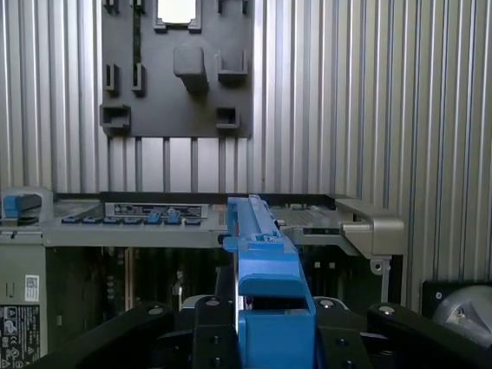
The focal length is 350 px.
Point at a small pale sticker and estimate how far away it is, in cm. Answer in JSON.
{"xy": [32, 280], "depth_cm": 32.4}
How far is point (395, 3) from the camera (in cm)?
49.0
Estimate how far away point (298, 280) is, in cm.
10.6
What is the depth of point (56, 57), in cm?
47.1
